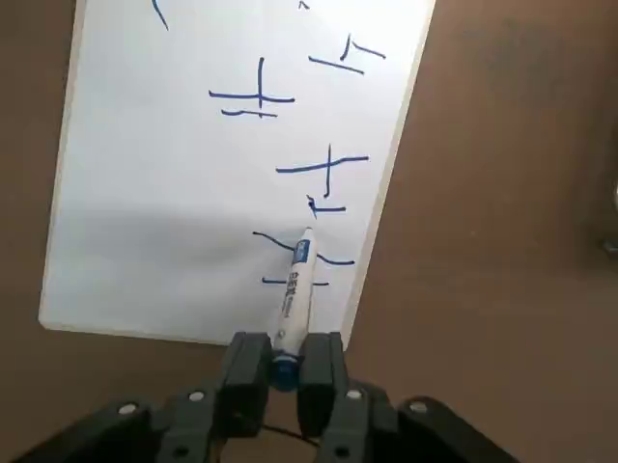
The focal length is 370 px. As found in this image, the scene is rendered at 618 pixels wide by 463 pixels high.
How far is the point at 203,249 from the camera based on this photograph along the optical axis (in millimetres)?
262

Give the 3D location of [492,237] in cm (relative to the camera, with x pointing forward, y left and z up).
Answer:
(32.2, -15.7, -0.2)

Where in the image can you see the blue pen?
(294,294)

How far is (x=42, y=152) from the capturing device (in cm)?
22.7

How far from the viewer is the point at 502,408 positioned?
1.209ft

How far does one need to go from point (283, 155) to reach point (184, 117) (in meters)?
0.069

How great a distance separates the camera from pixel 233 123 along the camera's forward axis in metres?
0.249

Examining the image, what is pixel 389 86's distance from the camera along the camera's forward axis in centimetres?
27.1

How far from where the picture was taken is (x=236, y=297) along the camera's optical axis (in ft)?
0.901

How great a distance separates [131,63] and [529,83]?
29.7 centimetres

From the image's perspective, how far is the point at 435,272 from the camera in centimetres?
31.5

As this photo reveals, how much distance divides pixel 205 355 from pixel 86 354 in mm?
80

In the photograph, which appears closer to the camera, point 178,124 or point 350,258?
point 178,124

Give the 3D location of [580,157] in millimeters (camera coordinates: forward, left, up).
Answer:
(328, -239, 69)

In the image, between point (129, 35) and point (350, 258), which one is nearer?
point (129, 35)

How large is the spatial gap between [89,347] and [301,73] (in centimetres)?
23.9

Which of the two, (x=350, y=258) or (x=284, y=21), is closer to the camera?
(x=284, y=21)

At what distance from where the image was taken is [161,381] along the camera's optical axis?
0.900 feet
